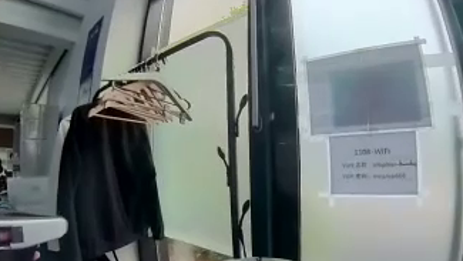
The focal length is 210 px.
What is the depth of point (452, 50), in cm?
54.7
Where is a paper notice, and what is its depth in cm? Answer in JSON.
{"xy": [373, 161], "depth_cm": 67.6}
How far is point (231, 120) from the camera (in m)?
0.579
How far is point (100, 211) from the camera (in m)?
0.734
